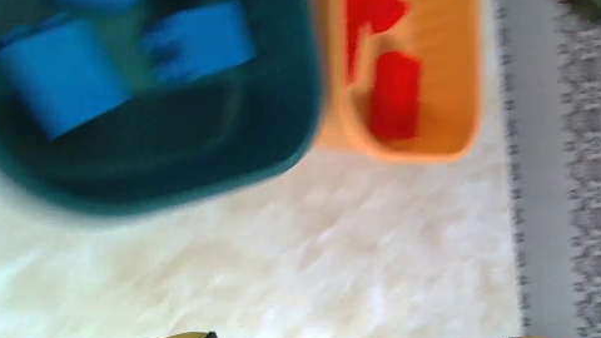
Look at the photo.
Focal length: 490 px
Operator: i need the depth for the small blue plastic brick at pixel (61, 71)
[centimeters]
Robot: 20.3 cm.
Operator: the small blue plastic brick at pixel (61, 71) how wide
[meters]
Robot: 0.036 m.
